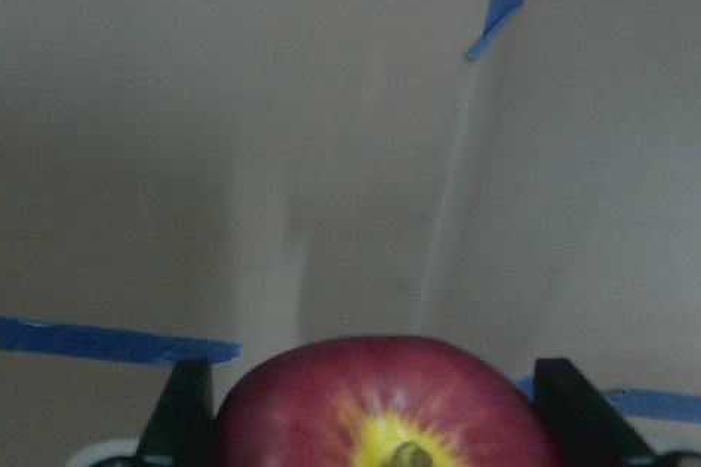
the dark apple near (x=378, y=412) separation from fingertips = 0.020 m
